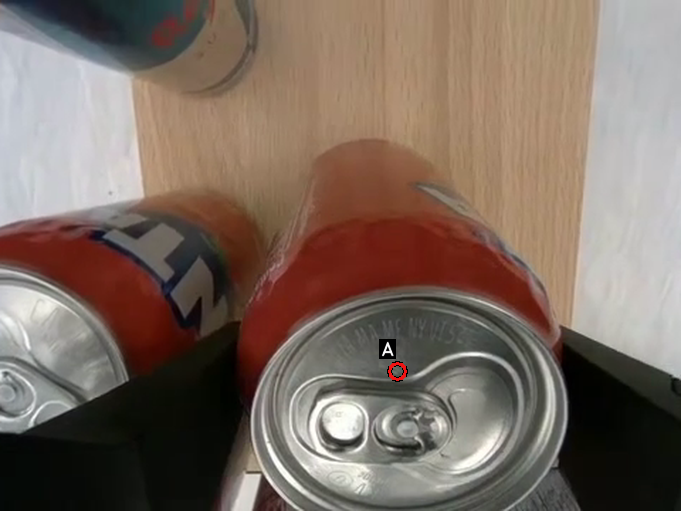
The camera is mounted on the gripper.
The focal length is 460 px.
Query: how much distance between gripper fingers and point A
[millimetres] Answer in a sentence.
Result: From the end effector fingertips to point A it is 35 mm.
